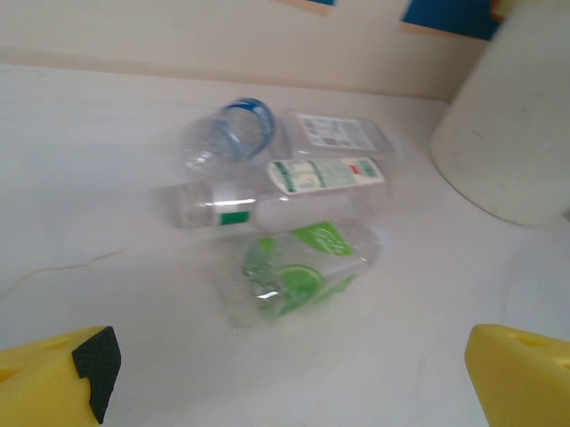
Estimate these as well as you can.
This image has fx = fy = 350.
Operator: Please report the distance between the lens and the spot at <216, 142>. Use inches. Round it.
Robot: Looks like 13 inches.
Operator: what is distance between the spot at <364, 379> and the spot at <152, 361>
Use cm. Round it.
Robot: Estimated: 16 centimetres.
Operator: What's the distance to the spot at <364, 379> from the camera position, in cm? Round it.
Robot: 27 centimetres from the camera.
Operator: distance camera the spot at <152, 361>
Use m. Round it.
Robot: Its depth is about 0.24 metres.
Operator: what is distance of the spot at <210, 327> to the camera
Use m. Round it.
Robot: Somewhere near 0.27 metres.
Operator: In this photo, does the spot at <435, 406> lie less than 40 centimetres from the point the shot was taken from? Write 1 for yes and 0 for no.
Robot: 1
